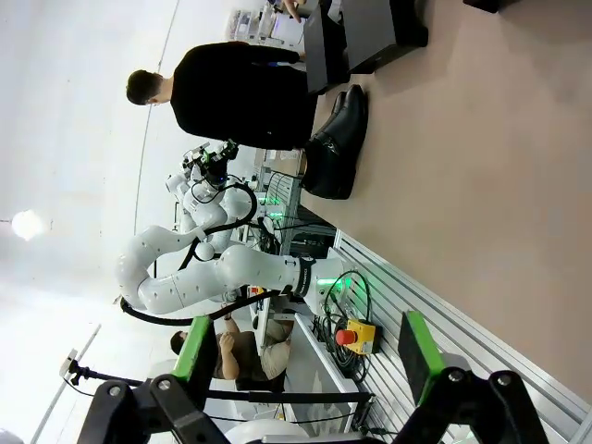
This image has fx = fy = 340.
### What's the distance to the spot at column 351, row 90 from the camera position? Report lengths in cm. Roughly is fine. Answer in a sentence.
The spot at column 351, row 90 lies at roughly 71 centimeters from the camera.

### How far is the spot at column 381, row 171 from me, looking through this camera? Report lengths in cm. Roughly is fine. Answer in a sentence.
The estimated depth of the spot at column 381, row 171 from the camera is 61 centimeters.

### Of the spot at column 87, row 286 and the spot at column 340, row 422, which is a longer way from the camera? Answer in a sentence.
When the spot at column 87, row 286 and the spot at column 340, row 422 are compared by camera distance, the farther is the spot at column 87, row 286.

